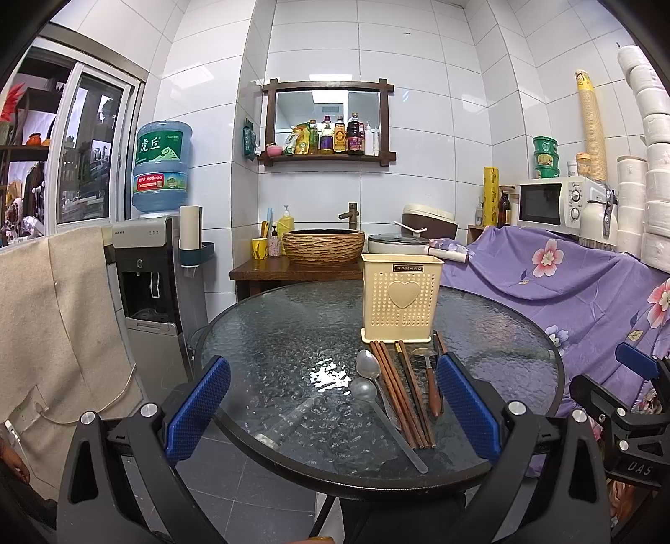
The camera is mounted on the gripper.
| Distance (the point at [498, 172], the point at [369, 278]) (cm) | 133.2 |
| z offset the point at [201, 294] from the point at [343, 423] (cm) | 82.7 |
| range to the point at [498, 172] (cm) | 117.9 |
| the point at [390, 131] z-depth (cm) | 130.9 |
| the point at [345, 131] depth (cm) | 123.5 |
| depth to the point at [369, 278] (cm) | 43.1 |
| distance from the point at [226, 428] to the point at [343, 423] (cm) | 14.0 |
